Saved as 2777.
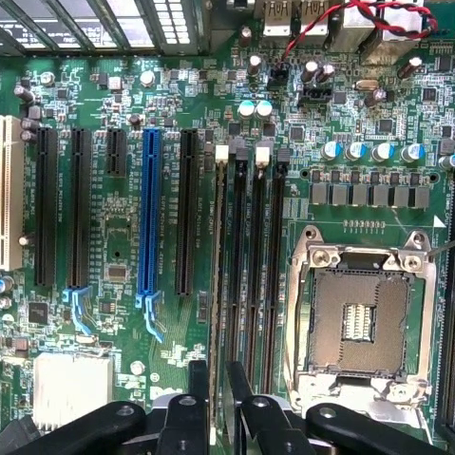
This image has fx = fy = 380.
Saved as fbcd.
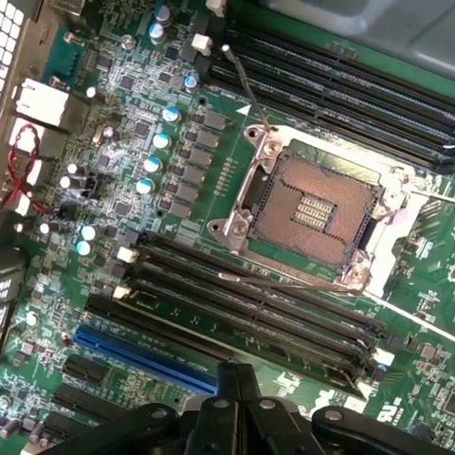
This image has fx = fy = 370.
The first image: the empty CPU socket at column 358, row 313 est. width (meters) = 0.049
